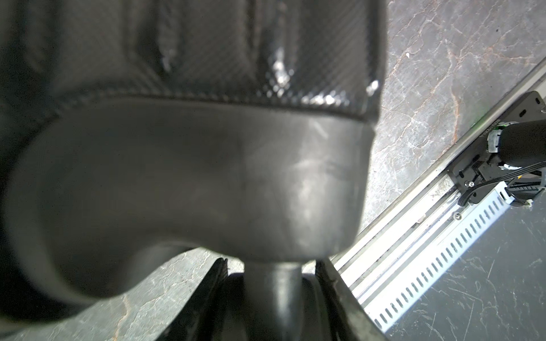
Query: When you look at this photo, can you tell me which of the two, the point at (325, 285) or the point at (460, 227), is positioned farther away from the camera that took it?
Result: the point at (460, 227)
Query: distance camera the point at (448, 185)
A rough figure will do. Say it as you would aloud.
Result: thirty centimetres
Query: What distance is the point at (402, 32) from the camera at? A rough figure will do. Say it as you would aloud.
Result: thirty centimetres
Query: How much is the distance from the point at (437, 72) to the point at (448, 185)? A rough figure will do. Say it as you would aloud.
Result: seventeen centimetres
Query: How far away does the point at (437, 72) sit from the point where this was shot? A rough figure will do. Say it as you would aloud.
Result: thirty centimetres
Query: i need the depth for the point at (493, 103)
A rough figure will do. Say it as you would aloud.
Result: thirty-two centimetres
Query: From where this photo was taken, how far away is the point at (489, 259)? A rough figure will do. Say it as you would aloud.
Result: thirty-one centimetres
